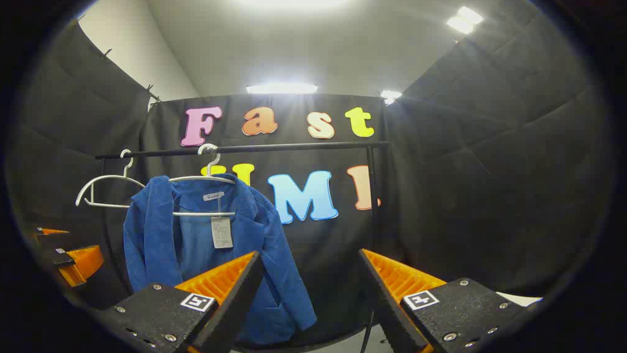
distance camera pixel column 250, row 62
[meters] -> 2.115 m
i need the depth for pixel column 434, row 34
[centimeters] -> 148.4 cm
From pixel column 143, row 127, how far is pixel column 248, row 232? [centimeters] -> 132.0 cm
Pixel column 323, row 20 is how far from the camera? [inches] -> 59.9 in
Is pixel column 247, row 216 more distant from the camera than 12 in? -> yes
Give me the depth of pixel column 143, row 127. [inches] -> 39.0 in
